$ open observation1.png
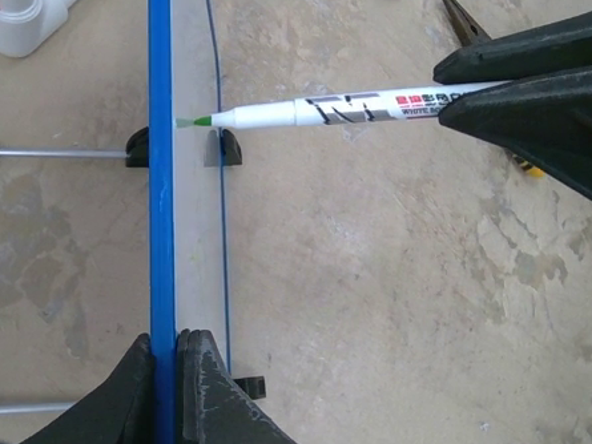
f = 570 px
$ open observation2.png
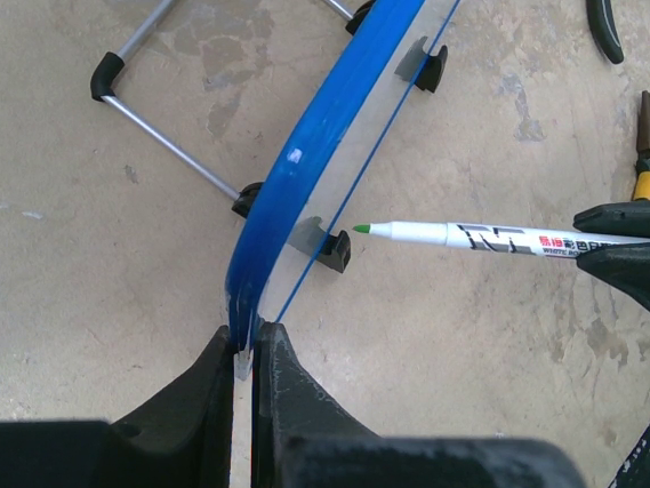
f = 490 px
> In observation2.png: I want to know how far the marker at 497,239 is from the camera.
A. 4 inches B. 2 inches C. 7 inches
C
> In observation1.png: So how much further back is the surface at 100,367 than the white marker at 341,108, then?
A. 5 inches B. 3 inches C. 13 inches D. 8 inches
A
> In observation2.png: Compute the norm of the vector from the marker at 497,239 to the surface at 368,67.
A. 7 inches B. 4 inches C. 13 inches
B
